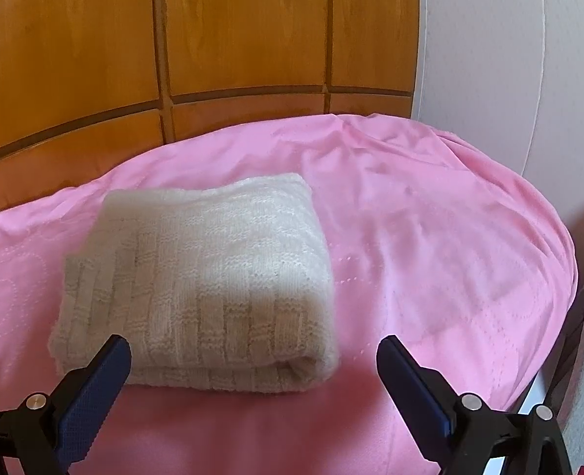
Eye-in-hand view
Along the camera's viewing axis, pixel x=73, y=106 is 40.7cm out.
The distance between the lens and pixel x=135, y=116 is 49.1cm.
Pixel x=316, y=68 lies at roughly 67.3cm from the camera.
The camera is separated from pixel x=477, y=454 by 4.8cm.
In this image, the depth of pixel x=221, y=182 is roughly 45.7cm.
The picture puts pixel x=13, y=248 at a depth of 31.6cm.
